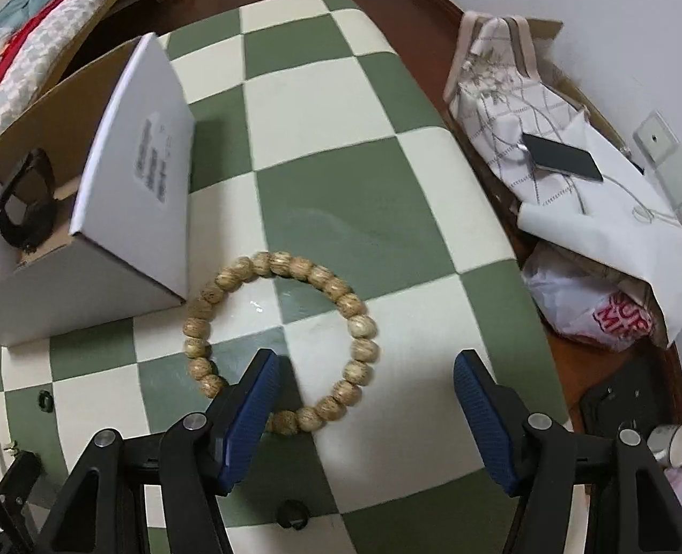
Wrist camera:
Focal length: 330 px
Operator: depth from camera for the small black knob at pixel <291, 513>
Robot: Depth: 0.106 m.
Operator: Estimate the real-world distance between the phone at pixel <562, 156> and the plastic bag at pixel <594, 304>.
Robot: Estimated: 0.249 m.
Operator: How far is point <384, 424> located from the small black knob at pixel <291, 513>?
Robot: 0.054 m
